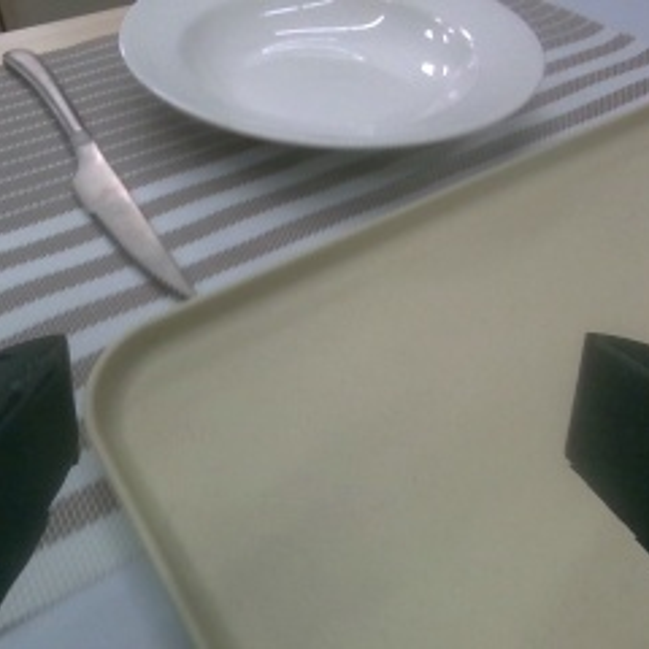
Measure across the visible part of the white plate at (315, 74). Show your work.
Physical size ≈ 18.8 cm
Edge pixels: (133, 74), (542, 74)
Apparent size = 542 - 133 = 409 px
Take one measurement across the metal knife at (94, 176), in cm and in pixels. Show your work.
Physical size ≈ 2.0 cm
Edge pixels: (73, 191), (109, 167)
Apparent size = √((109 - 73)² + (191 - 167)²) = 43 px
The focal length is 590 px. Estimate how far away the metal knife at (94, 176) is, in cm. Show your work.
Depth = focal length × physical size / apparent size = 590 × 2.0 / 43 = 27.4 cm
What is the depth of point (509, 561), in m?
0.162
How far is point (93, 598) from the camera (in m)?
0.154
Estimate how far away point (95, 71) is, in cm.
33.2
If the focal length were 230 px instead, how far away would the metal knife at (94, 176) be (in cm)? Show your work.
Depth = focal length × physical size / apparent size = 230 × 2.0 / 43 = 10.7 cm
